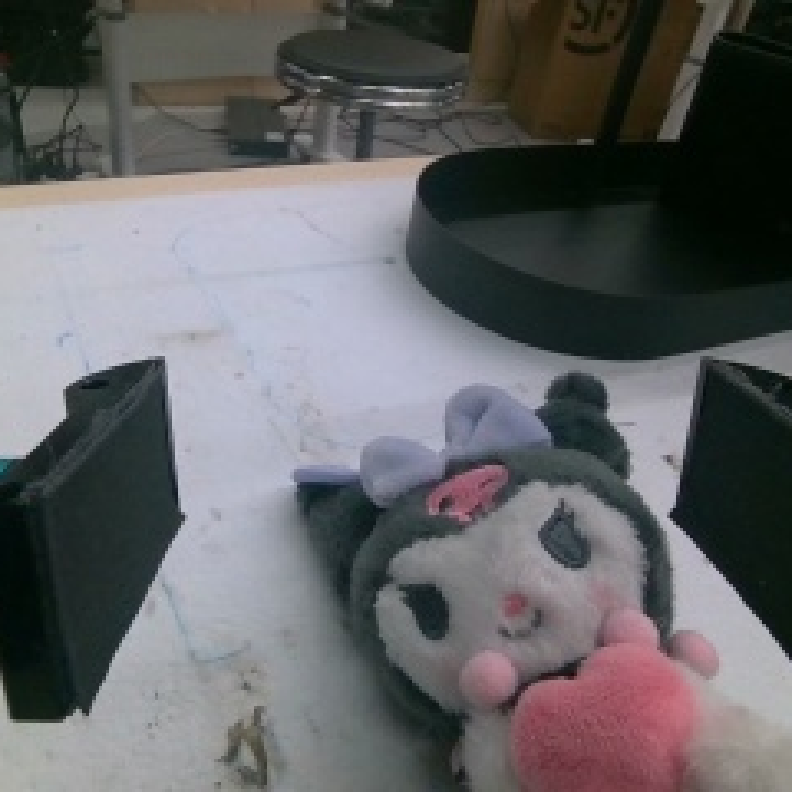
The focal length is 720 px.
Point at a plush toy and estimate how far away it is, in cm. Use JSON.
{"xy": [490, 539], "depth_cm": 14.0}
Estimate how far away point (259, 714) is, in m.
0.160
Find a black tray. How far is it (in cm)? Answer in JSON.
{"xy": [552, 249], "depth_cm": 36.6}
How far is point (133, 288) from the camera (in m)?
0.292
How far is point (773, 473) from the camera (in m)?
0.086
